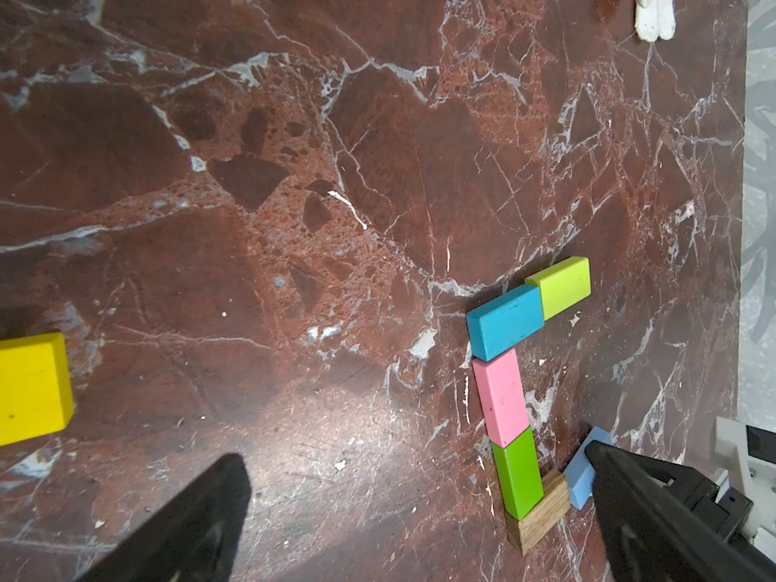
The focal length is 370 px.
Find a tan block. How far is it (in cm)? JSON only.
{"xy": [536, 516], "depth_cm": 28.2}
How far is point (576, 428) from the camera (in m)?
0.330
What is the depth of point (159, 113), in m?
0.148
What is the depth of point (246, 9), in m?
0.163
